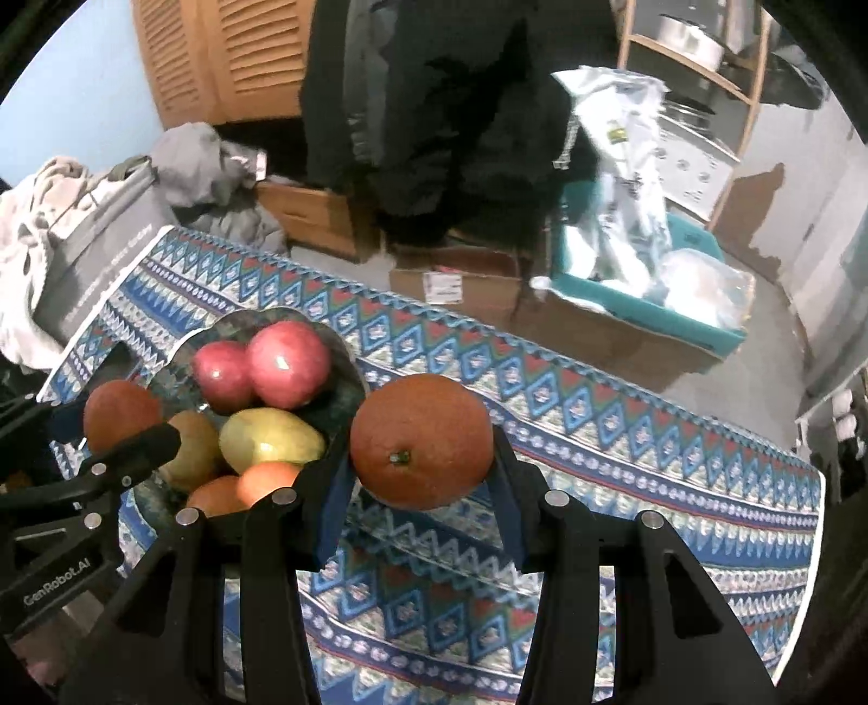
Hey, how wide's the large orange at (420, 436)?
4.3 centimetres

